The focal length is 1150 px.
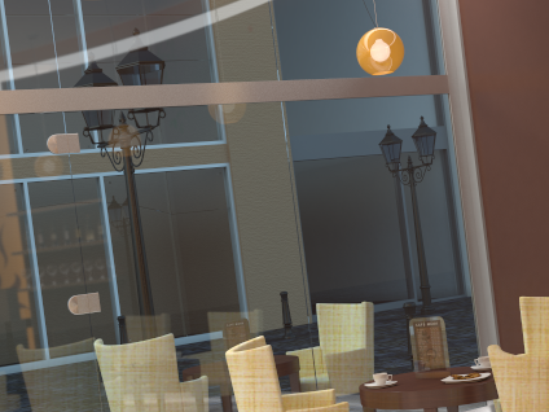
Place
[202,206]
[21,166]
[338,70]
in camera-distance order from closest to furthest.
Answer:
[21,166] < [202,206] < [338,70]

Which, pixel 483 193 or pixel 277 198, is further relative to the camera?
pixel 483 193

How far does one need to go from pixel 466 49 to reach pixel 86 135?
321 cm

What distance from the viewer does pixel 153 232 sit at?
7.37 meters

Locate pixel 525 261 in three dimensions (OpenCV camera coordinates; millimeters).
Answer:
(1840, 409, 8536)

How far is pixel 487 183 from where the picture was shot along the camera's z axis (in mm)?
8798

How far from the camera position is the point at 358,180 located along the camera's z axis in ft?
27.3

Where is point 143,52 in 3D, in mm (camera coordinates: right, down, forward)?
(-852, -989, 7469)

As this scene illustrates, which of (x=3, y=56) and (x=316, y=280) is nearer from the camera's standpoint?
(x=3, y=56)

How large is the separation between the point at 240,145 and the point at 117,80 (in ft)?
3.21

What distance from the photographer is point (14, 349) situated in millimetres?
6779

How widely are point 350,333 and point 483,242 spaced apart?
1.40m

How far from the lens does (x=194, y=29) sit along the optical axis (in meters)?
7.70

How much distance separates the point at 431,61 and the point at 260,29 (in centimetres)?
153

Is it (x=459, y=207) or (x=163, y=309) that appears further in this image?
(x=459, y=207)

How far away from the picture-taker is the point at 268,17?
26.4 feet

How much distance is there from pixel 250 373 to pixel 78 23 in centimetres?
271

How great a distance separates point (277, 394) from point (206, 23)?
3012mm

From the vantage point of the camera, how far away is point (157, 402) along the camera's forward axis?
7.26m

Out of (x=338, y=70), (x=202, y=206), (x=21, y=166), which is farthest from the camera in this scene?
(x=338, y=70)

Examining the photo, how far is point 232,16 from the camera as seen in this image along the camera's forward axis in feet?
25.8

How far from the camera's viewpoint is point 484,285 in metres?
8.86

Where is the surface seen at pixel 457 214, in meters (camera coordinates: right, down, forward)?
(1.39, 0.07, 8.82)
